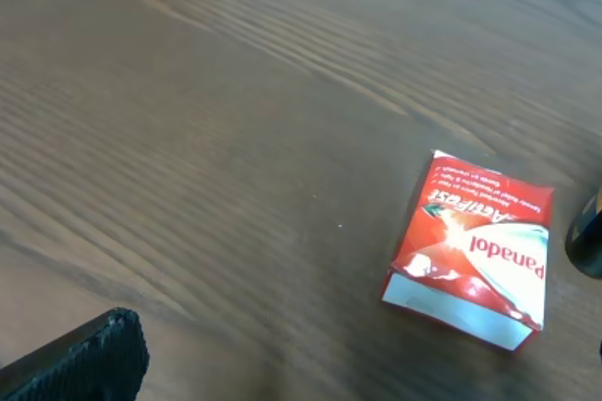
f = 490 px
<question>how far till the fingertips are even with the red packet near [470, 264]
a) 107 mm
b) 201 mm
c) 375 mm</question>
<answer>a</answer>
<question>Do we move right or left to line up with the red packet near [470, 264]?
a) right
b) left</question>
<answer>a</answer>
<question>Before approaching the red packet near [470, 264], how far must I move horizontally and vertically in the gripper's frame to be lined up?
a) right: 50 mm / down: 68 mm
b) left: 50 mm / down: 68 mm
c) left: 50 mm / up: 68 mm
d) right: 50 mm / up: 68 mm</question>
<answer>a</answer>
